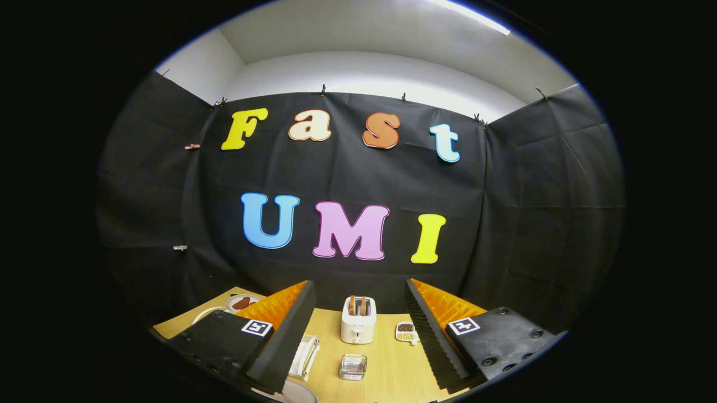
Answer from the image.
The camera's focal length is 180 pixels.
How far off is the white toaster seen at (358, 322) from whoever took this picture in meters? Just the number. -> 0.508
How far off is point (303, 132) from whoever took this picture in meters? Just the number. -> 0.847
How far off is the divided dish seen at (405, 331) from whoever took this picture in meters? Just the number. -> 0.592
